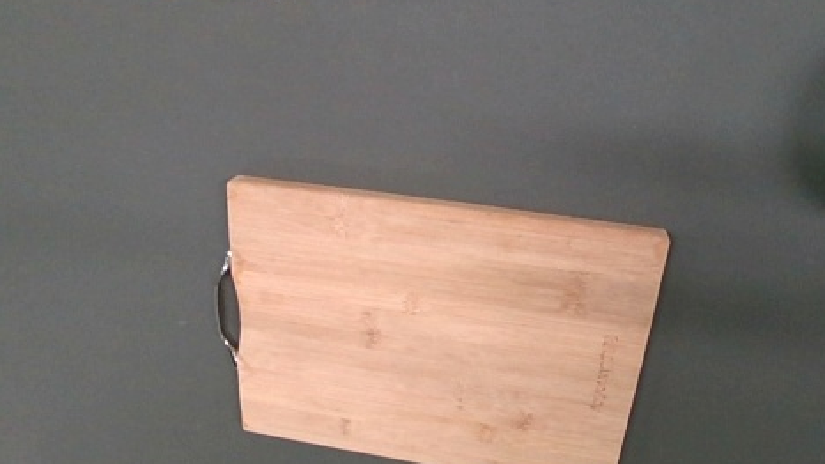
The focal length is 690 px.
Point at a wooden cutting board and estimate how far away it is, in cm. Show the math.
Position in the image: (452, 335)
Edges: (239, 309), (641, 363)
Apparent span = √((641 − 239)² + (363 − 309)²) = 406 px
Actual span ≈ 32.4 cm
Depth = focal length × actual span ÷ apparent span = 690 × 32.4 ÷ 406 = 55.1 cm
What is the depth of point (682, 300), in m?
0.509
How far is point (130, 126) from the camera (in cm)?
53.4
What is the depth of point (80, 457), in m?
0.691
